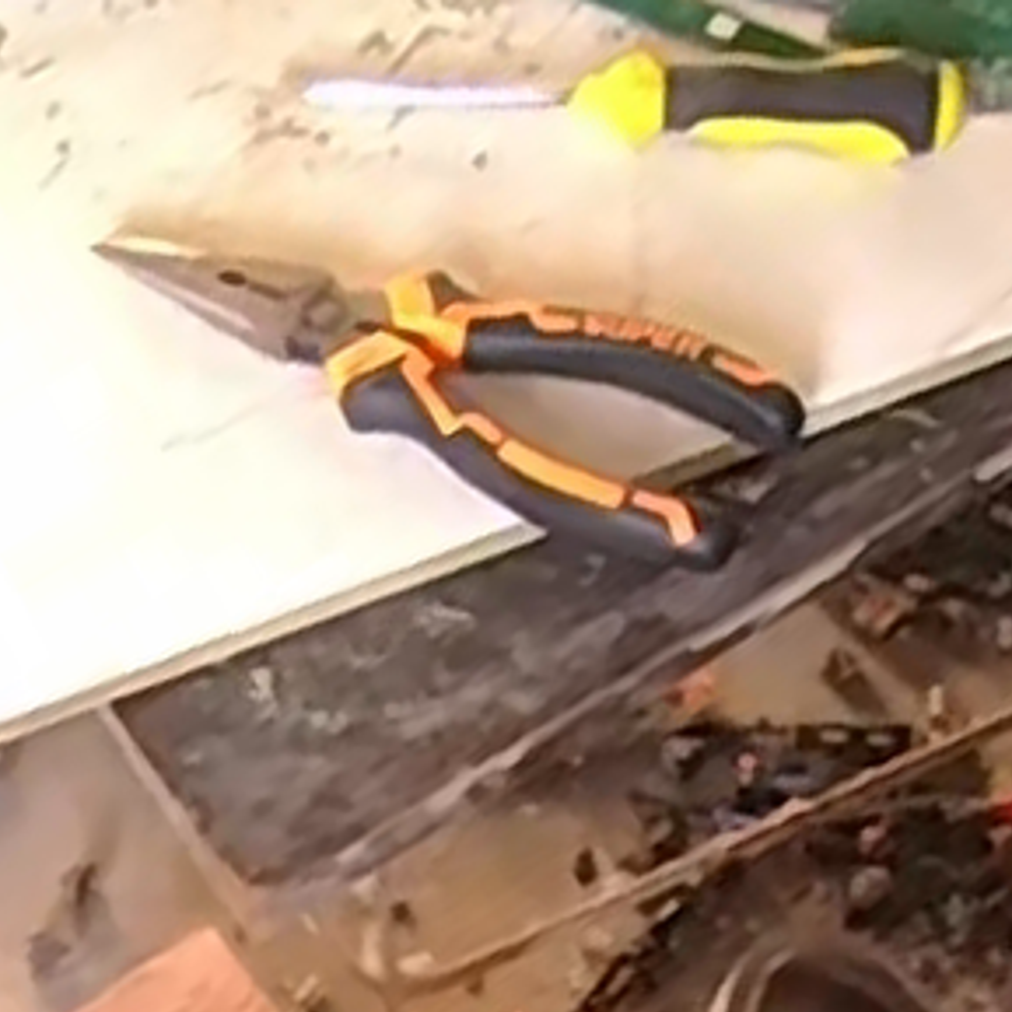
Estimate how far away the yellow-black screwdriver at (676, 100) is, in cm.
51.6
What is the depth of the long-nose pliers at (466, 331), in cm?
47.5
